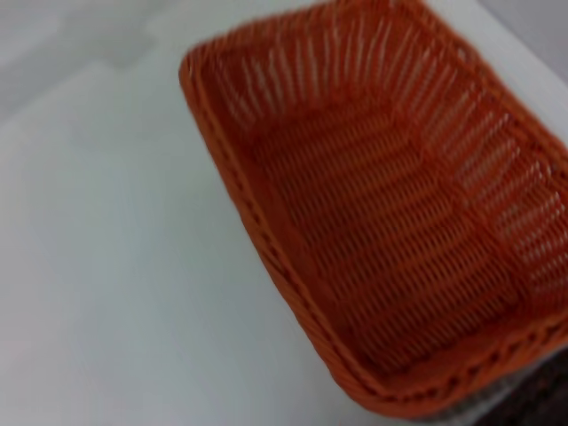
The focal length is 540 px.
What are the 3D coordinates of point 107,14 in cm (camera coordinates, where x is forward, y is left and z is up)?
(53.1, 17.8, 19.5)

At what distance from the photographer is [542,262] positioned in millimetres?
398

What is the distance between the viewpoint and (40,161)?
1.472 ft

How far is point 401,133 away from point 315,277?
15.6cm

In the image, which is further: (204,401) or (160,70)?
(160,70)

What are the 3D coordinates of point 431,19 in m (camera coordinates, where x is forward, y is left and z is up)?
(0.447, -0.117, 0.161)

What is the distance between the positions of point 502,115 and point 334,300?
19.0 cm

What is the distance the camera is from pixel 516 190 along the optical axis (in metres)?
0.411

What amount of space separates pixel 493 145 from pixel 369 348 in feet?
0.602

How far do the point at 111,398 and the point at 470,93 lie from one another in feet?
1.152

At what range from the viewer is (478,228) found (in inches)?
16.66

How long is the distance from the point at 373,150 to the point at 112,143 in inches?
8.73

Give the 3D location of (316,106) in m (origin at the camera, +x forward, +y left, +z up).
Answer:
(0.477, -0.023, 0.096)

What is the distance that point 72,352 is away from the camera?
1.251 feet

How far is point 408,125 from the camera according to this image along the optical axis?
465 millimetres

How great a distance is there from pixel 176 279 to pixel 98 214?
0.086 m

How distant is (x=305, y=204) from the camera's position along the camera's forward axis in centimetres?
43.1

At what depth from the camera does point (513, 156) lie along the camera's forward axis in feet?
1.343

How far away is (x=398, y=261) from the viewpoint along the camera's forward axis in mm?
409
